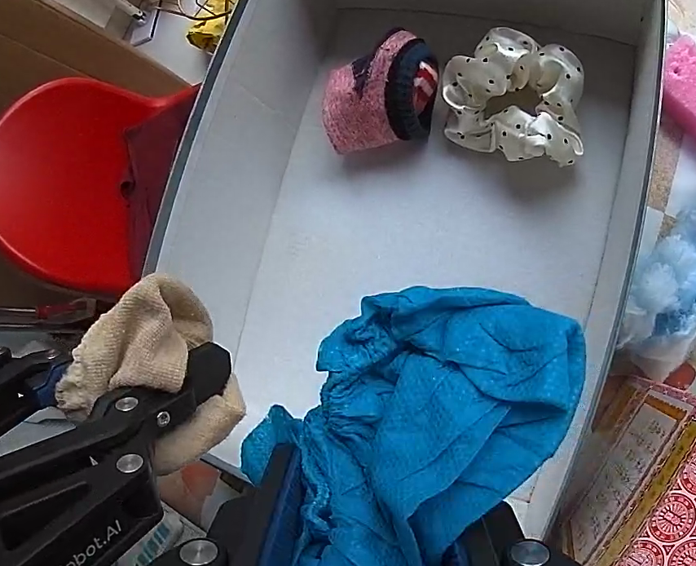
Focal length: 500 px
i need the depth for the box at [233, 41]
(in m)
The box at [233, 41] sits about 0.234 meters away.
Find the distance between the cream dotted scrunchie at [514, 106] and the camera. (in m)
It's roughly 0.243 meters from the lens.
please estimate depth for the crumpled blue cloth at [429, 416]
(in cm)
That's 9.3 centimeters.
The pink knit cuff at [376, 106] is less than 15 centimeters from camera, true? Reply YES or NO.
NO
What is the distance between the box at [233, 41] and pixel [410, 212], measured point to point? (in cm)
Somewhere around 13.7 centimeters.
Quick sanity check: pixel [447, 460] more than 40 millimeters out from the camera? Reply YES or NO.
YES
